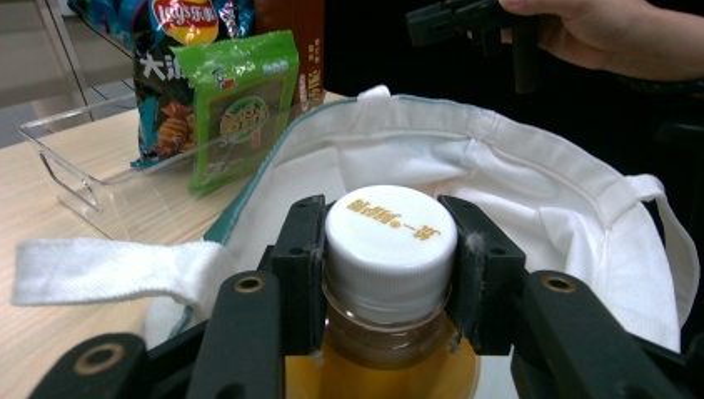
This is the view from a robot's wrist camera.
Input: Estimate how far from the lens the bottle located at (391, 241) is.
Output: 8.0 cm
Input: Estimate how far from the lens point (234, 30) is.
Output: 35.4 cm
Input: Estimate how far from the lens point (237, 15) is.
Output: 35.7 cm
Input: Estimate how far from the lens point (351, 241) is.
Output: 7.9 cm
Input: Estimate how far from the lens point (120, 141) is.
Output: 43.4 cm
Input: Estimate how far from the lens point (434, 121) is.
Output: 28.9 cm
